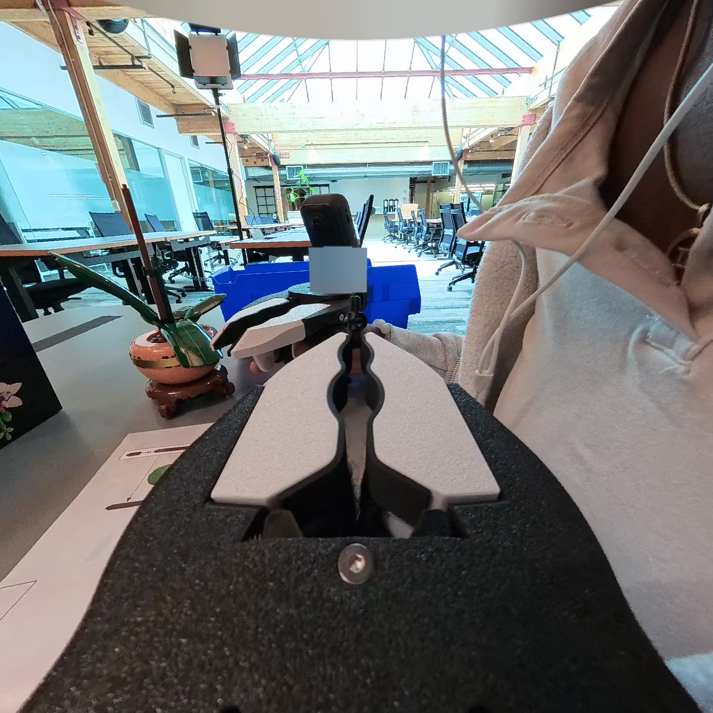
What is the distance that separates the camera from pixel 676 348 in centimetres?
12.9

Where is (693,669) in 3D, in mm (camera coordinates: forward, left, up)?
(91, -103, -96)

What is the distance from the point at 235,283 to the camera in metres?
0.378

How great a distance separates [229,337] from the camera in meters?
0.220

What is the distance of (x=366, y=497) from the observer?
20.2 cm

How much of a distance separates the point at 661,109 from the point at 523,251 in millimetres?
83

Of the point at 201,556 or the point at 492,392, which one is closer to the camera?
the point at 201,556

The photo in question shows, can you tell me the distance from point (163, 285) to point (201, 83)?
219.7cm

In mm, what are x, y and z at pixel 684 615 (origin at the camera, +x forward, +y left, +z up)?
(102, -112, -88)

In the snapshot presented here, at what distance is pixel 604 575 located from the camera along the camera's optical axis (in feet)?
0.168

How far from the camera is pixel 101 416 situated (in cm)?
30.2

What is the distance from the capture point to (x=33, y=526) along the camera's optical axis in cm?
19.2

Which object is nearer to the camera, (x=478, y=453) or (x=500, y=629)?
(x=500, y=629)

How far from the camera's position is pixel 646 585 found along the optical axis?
0.114 meters

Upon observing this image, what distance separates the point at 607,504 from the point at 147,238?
3.350 m

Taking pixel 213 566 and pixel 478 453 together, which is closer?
pixel 213 566

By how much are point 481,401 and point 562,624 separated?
198 mm
